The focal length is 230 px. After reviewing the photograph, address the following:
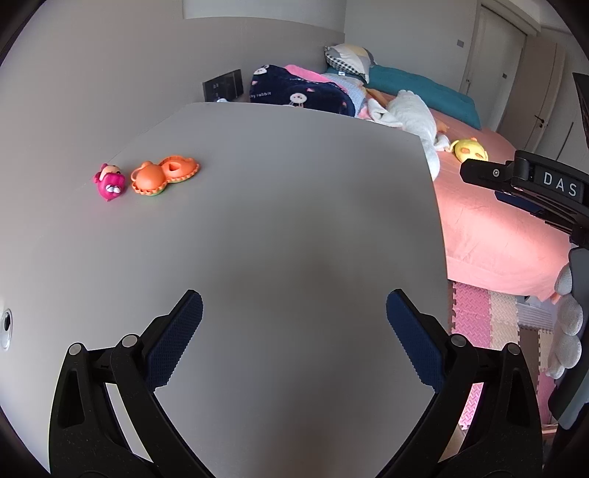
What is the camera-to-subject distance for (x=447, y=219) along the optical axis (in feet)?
2.376

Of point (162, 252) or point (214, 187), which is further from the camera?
point (214, 187)

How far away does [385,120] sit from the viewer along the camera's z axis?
860 millimetres

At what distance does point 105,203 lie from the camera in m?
0.208

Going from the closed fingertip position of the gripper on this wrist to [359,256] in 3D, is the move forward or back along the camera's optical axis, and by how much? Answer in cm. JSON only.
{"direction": "forward", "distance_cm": 4.7}

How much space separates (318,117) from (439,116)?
154.3 centimetres

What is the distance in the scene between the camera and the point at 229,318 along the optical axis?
0.141 metres

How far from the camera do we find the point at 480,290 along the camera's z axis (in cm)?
90.8

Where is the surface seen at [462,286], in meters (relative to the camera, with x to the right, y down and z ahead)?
(0.871, 0.273, 0.931)

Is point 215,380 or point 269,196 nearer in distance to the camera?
point 215,380

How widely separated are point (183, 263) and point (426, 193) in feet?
0.869

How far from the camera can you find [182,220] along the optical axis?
0.194 metres

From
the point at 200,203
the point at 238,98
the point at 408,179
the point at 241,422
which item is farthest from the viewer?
the point at 238,98

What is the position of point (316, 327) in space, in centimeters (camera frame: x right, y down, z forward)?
(1.4, 6.2, 14.1)

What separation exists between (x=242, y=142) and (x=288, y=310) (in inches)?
9.18

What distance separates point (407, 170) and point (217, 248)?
0.802ft

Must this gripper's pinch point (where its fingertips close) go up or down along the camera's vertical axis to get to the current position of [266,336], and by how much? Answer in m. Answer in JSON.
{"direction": "down", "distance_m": 0.031}

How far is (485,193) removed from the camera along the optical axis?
71.9cm

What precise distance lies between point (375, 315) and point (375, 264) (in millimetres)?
43

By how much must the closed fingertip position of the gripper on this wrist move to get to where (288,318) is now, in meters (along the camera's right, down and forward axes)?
(-0.005, 0.021, 0.014)

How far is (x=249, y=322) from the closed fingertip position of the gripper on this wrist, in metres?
0.040

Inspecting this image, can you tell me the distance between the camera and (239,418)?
100 mm

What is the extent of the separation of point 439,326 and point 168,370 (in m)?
0.107

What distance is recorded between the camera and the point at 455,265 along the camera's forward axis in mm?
853

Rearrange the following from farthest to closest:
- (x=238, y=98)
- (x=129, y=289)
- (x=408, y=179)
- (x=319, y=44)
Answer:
(x=319, y=44) → (x=238, y=98) → (x=408, y=179) → (x=129, y=289)

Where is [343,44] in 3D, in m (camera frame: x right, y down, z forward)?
(0.396, -1.585, 1.362)

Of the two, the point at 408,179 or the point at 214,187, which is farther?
the point at 408,179
